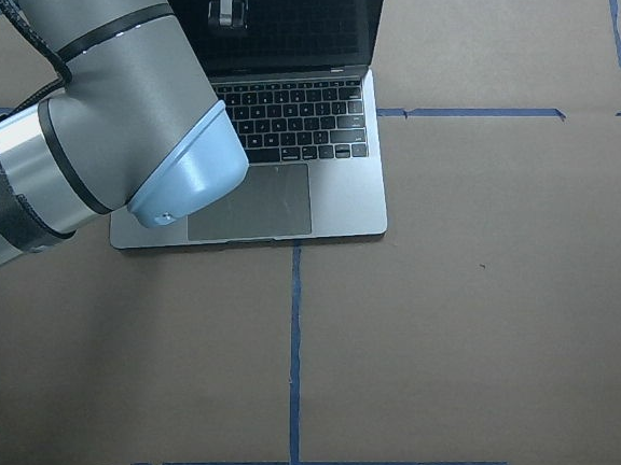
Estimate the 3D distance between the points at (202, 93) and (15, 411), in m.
0.504
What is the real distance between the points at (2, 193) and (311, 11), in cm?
59.4
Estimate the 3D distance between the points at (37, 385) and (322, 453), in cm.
30.5
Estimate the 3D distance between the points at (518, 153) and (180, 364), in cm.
45.2
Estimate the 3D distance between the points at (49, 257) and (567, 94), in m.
0.633
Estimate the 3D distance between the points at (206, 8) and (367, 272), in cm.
38.6
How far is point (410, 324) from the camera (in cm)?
80.8
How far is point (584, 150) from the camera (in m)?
0.887
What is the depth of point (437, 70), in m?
0.925
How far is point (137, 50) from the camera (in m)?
0.403
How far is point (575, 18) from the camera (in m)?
0.946
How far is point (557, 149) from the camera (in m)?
0.888
